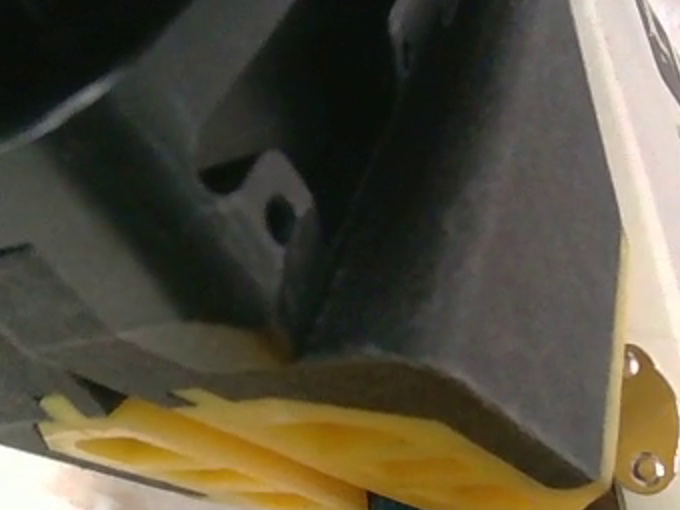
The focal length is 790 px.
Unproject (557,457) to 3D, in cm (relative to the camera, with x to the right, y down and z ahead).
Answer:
(1.7, 1.6, 6.2)

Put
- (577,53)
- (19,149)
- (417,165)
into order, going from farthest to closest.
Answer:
1. (577,53)
2. (417,165)
3. (19,149)

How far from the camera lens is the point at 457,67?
0.067m

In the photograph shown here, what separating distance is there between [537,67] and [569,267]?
0.018m

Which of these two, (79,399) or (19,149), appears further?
(79,399)

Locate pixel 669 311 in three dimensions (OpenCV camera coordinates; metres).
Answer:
(0.051, 0.009, 0.121)

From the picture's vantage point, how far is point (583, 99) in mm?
82

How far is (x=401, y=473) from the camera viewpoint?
7.3 centimetres

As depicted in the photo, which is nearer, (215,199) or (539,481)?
(215,199)

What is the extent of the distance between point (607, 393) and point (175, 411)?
4.0cm

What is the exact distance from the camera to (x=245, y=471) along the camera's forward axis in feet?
0.259

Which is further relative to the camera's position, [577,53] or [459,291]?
[577,53]

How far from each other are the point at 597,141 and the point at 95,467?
0.065 meters

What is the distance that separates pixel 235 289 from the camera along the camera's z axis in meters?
0.043

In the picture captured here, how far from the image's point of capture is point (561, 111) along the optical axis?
0.245 feet

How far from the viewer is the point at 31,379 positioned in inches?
2.54

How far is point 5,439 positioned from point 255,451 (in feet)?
0.080

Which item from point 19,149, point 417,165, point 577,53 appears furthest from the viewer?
point 577,53

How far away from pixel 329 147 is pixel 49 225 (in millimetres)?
24

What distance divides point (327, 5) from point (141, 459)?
0.047 metres

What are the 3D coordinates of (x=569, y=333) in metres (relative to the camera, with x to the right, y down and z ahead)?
(0.020, 0.007, 0.067)

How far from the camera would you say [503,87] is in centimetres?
6.5

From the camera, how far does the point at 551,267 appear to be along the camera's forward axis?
0.065 m
